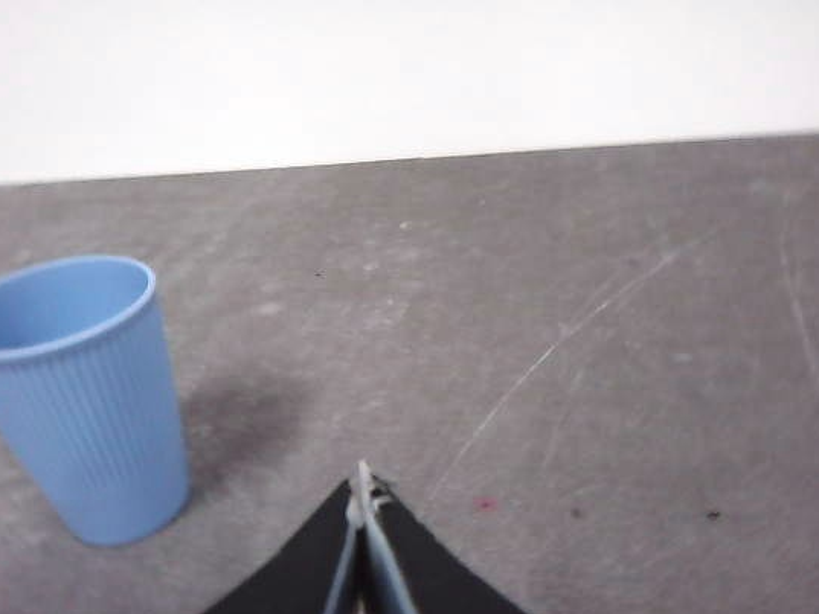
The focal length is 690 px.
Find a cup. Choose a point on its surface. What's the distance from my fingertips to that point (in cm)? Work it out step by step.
Where the fingertips would meet: pixel (362, 496), depth ~ 13.4 cm
Cup: pixel (70, 390), depth ~ 24.6 cm
Ahead = object depth - fingertip depth = 24.6 - 13.4 = 11.2 cm
Right of the fingertips ~ -10.4 cm
Down from the fingertips ~ -1.6 cm
Distance = sqrt(ahead**2 + right**2 + down**2) = sqrt(11.2**2 + (-10.4)**2 + (-1.6)**2) = 15.4 cm
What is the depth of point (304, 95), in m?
0.69
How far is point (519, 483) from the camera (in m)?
0.30
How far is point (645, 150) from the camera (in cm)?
65.1
